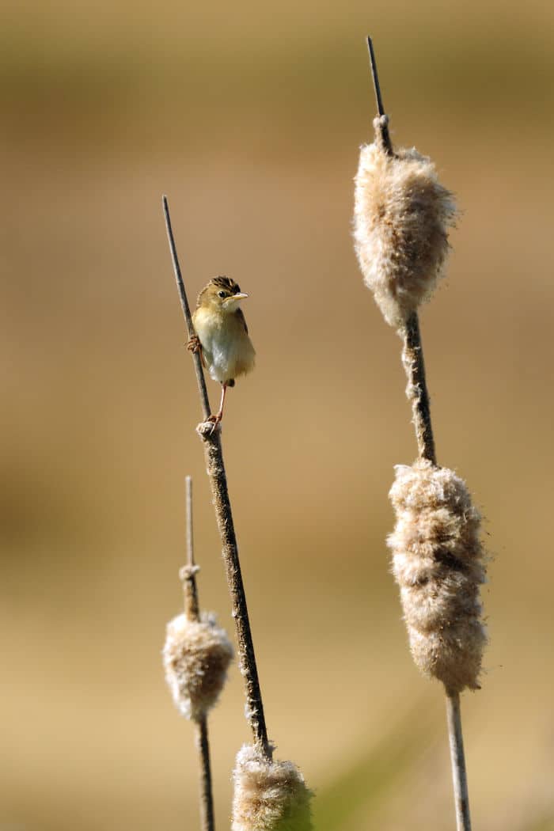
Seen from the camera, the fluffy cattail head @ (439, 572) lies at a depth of eighty-six centimetres.
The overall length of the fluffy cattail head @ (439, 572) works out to fourteen centimetres.
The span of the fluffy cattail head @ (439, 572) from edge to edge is five centimetres.
